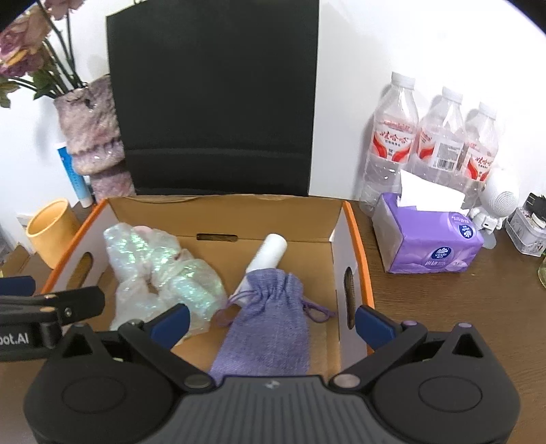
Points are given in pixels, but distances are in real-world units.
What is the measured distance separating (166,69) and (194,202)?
170 mm

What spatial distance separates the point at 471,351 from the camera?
0.206 ft

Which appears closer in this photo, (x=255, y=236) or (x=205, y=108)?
(x=205, y=108)

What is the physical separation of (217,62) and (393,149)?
0.792 ft

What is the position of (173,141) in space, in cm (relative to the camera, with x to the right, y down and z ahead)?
(-12.2, -12.9, 27.4)

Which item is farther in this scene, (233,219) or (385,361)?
(233,219)

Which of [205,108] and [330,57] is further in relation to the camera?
[330,57]

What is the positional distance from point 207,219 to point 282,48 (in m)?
0.226

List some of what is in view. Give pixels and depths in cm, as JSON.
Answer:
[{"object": "purple tissue pack", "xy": [430, 239], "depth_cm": 25.8}, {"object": "purple drawstring pouch", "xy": [270, 324], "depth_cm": 23.2}, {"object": "black bag", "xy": [215, 96], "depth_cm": 23.0}, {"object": "white tube", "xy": [268, 261], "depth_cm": 28.4}]

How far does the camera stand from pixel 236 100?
23.1 centimetres

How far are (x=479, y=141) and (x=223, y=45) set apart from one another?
359 millimetres

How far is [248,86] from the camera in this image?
0.218 metres

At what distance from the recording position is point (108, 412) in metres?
0.037

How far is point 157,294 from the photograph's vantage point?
228 millimetres

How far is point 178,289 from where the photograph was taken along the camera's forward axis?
0.227 m

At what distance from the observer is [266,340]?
0.730 feet

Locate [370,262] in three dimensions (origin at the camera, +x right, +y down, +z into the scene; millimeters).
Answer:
(128, 21, 320)

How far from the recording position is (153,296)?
220mm
